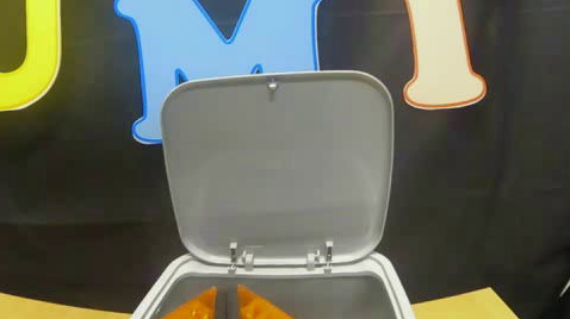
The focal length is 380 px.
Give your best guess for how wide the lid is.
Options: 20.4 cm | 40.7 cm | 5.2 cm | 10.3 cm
20.4 cm
